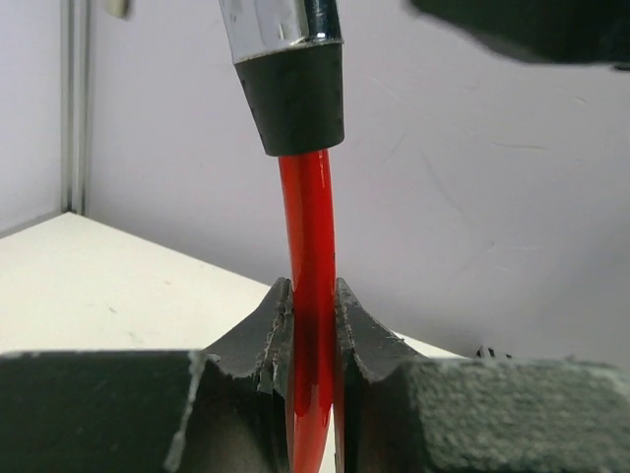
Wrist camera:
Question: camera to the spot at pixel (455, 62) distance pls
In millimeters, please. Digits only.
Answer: 471

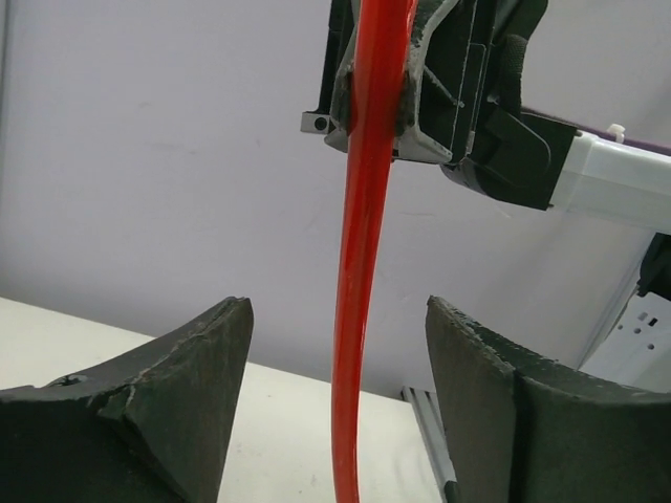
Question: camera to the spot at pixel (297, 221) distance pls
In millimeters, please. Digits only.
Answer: 635

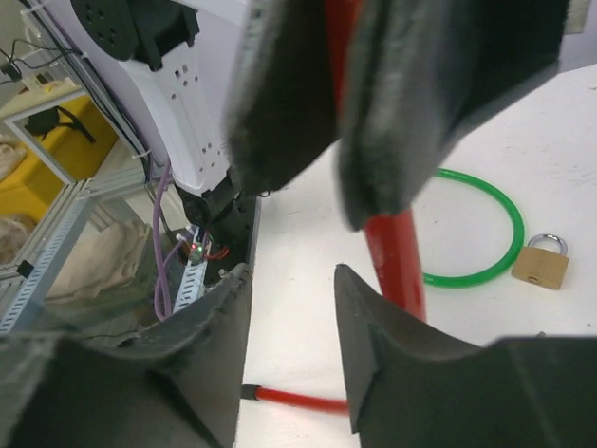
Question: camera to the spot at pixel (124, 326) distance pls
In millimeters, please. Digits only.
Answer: 932

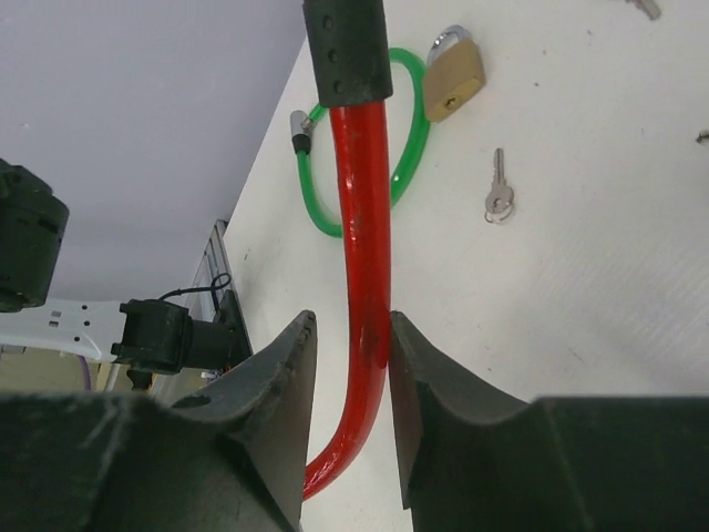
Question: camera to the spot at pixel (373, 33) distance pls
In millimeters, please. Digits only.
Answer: 96

